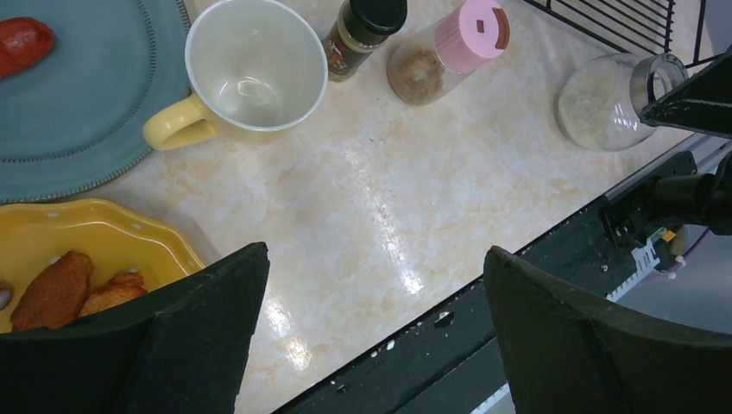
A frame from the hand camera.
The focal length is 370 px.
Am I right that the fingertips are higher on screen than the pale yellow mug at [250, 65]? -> No.
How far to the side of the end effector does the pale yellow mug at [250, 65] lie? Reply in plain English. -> 95 mm to the left, more or less.
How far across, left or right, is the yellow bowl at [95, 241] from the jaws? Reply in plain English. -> Should be 198 mm to the left.
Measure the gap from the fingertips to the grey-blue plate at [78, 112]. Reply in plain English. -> About 253 mm from the grey-blue plate at [78, 112].
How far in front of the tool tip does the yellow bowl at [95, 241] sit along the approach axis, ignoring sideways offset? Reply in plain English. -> Approximately 69 mm.
